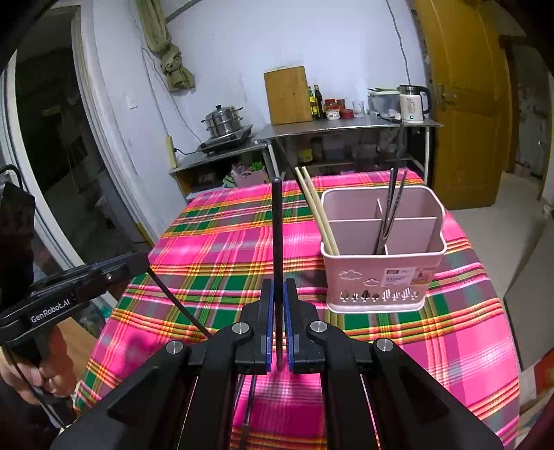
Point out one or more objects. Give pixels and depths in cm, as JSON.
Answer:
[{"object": "kettle", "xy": [411, 103], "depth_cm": 87.3}, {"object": "steel counter", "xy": [346, 124], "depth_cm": 112.2}, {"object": "pink divided utensil holder", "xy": [381, 269], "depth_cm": 21.3}, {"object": "steamer pot", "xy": [222, 120], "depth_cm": 127.3}]

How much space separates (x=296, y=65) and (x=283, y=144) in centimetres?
64.7

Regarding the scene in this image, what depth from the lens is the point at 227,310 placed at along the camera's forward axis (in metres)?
0.329

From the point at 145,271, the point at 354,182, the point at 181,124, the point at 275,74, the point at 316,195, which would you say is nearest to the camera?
the point at 145,271

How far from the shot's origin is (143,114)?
1070 mm

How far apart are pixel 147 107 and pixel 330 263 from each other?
156.8cm

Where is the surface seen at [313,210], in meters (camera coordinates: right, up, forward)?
(0.040, 0.023, 0.224)

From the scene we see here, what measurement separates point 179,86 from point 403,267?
1904mm

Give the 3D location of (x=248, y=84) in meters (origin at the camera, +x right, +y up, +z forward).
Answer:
(-0.217, 1.156, 1.361)

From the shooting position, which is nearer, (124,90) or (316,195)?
(316,195)

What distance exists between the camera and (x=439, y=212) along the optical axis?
0.196 meters

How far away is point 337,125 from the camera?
1.126 meters

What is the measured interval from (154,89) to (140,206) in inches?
34.91

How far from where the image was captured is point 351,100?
4.292ft

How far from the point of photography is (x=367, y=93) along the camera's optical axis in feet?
4.080

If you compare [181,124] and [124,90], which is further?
[181,124]

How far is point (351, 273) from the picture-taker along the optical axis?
23.0 centimetres

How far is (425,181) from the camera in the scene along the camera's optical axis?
116.8 centimetres
